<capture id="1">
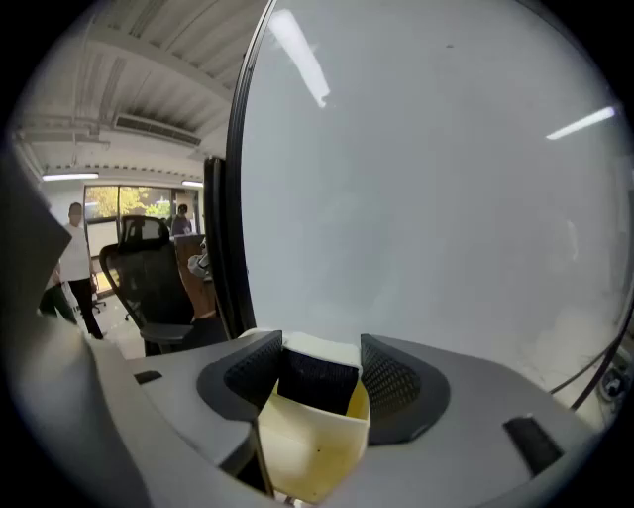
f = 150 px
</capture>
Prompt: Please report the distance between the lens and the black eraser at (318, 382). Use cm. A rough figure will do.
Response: The distance from the camera to the black eraser at (318, 382) is 9 cm.

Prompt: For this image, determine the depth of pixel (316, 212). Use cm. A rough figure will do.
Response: The distance from the camera to pixel (316, 212) is 10 cm.

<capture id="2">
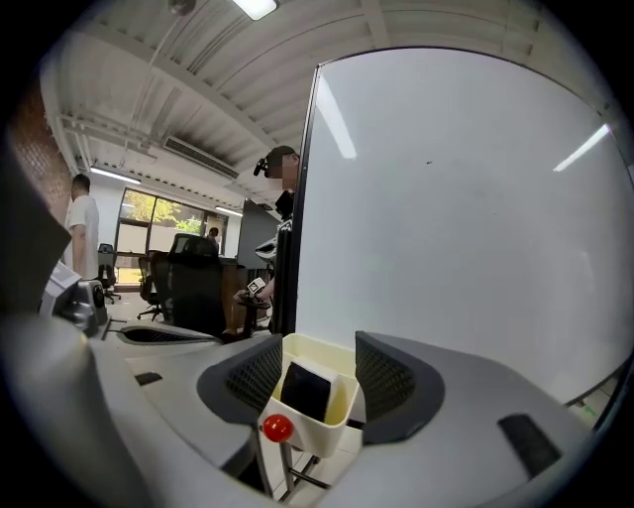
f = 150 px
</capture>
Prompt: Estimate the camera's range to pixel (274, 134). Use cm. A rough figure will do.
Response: Along the camera's viewing axis, pixel (274, 134) is 160 cm out.

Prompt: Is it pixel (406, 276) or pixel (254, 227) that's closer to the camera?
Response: Of pixel (406, 276) and pixel (254, 227), nearest the camera position is pixel (406, 276).

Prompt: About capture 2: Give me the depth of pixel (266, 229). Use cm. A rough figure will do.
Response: Pixel (266, 229) is at a depth of 163 cm.

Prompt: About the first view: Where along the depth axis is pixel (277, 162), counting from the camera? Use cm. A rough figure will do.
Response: From the lens, pixel (277, 162) is about 11 cm away.

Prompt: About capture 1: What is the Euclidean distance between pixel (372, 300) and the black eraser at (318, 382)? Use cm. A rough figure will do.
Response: The black eraser at (318, 382) lies at a distance from pixel (372, 300) of about 7 cm.

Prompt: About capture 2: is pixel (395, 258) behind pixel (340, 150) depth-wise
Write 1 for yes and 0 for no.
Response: 0

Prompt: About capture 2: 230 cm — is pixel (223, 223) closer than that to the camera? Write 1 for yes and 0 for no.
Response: 0

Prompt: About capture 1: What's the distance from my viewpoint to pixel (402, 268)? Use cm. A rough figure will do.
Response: The z-distance from the camera to pixel (402, 268) is 9 cm.

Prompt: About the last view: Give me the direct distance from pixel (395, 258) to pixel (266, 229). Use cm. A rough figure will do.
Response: Pixel (395, 258) and pixel (266, 229) sit about 162 cm from each other.

